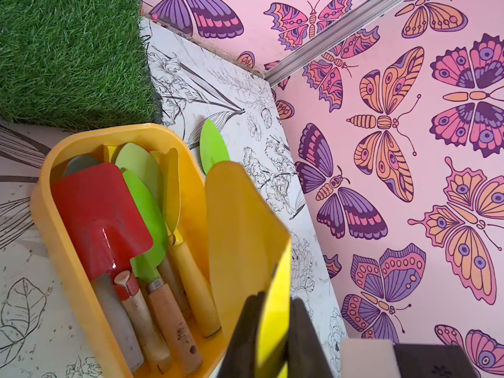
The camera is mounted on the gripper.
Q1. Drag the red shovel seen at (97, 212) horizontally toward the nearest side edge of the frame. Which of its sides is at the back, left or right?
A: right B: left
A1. A

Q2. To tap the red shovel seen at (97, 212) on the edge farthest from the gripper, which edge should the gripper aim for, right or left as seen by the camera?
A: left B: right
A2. A

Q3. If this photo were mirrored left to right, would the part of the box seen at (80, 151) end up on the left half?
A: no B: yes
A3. A

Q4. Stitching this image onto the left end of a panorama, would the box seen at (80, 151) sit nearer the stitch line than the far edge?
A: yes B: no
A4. B

